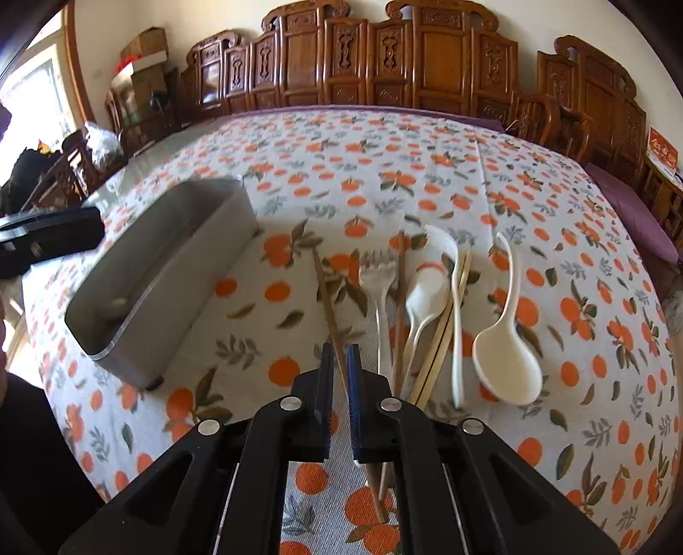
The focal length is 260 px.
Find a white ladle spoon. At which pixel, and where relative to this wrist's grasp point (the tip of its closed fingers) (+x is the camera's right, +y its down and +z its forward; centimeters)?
(506,363), offset (10.4, 1.1, 0.8)

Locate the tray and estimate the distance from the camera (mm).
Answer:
[171, 265], 156 mm

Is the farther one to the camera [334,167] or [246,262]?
[334,167]

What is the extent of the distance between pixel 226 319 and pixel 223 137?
1.857 ft

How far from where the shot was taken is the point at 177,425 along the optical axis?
5.32 inches

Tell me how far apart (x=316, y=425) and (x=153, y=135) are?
203.0 centimetres

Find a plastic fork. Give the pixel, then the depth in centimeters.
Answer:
(378,273), 18.7 centimeters

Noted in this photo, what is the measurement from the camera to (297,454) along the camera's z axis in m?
0.066

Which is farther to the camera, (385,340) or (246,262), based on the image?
(246,262)

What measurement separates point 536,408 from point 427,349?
0.295ft

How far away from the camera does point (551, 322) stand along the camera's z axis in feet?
0.523

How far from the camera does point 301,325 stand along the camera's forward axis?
181mm

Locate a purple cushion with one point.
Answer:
[632, 209]

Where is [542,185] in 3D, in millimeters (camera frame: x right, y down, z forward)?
(312, -159, 293)

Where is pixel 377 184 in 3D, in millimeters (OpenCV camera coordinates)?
(45, -123, 293)

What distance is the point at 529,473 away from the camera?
41 millimetres

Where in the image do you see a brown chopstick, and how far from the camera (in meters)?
(327, 302), 0.191 meters

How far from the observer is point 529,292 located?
0.180 meters

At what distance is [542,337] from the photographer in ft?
0.502

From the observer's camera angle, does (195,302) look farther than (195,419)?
Yes

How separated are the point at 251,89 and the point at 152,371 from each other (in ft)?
5.341

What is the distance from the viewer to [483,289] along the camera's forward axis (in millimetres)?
187
